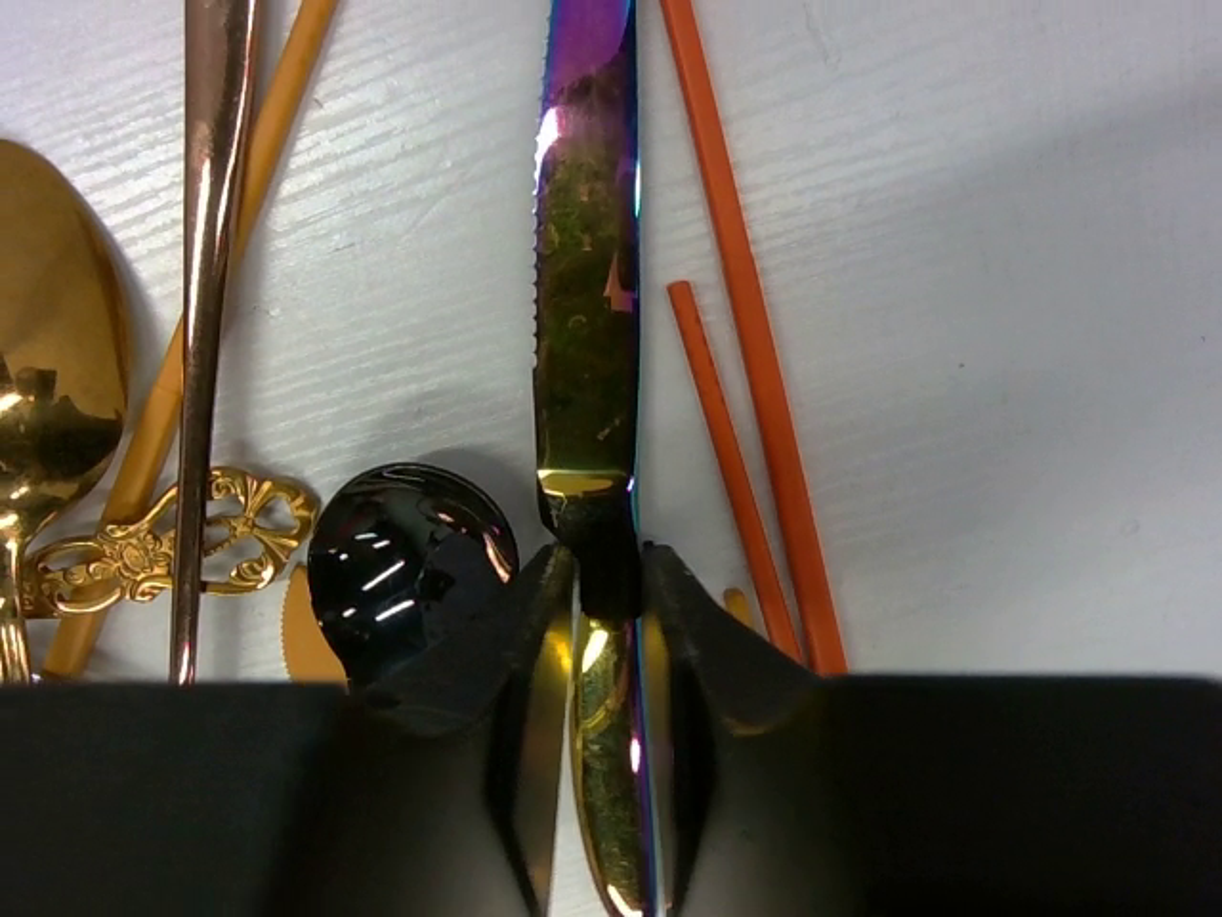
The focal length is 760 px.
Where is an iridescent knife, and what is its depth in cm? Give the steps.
Pixel: (587, 180)
Endpoints: (536, 459), (633, 456)
Span in pixels = sqrt((633 - 536)^2 + (459 - 456)^2) = 97 px
Actual span: about 1.7 cm
Depth = focal length * actual span / span in pixels = 760 * 1.7 / 97 = 13.3 cm
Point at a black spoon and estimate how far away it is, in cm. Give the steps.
Pixel: (413, 545)
Endpoints: (313, 609), (492, 504)
Span in pixels = sqrt((492 - 313)^2 + (609 - 504)^2) = 208 px
Actual span: about 3.8 cm
Depth = focal length * actual span / span in pixels = 760 * 3.8 / 208 = 13.9 cm
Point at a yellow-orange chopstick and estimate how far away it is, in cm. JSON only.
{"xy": [73, 640], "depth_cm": 15.1}
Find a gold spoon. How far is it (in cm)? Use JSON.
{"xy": [65, 352], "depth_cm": 13.0}
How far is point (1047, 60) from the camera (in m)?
0.12
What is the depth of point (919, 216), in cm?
13.2
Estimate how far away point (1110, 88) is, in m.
0.13
